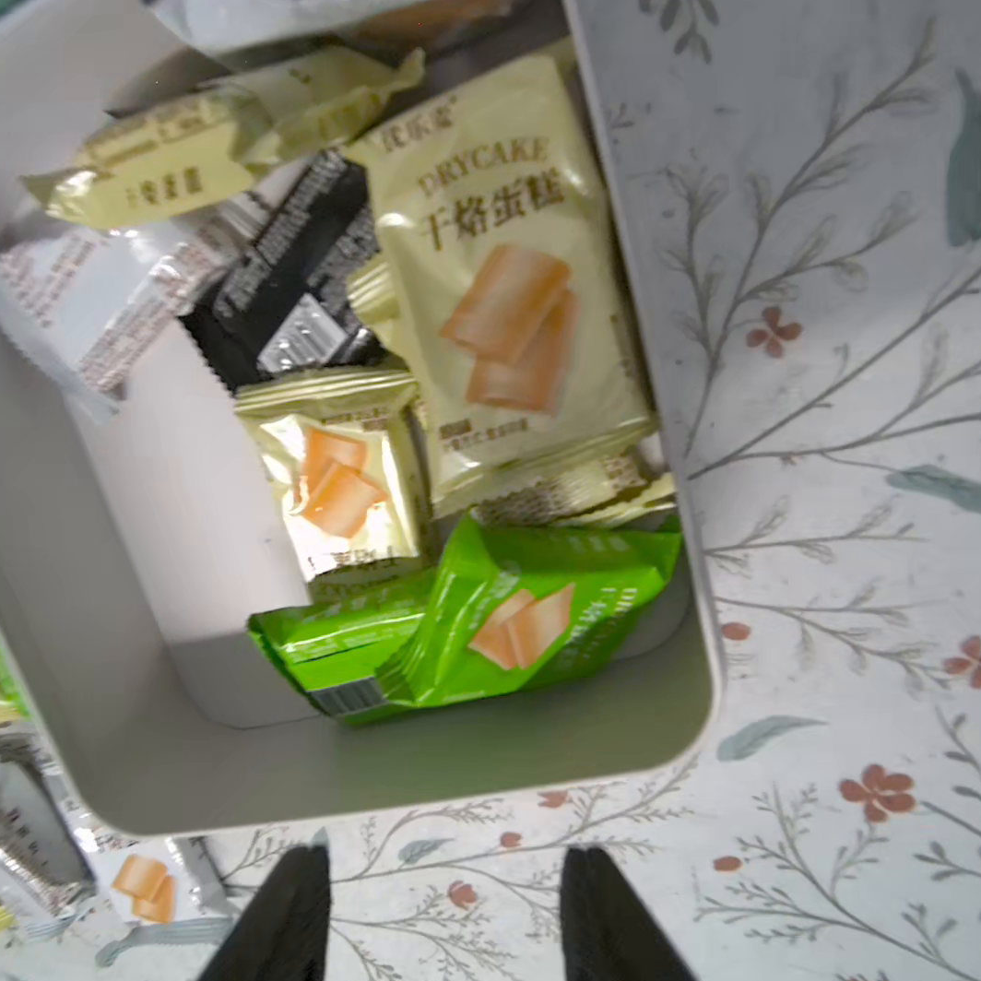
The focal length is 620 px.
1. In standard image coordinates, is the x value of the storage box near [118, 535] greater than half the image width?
no
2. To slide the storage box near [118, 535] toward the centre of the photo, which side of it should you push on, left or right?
left
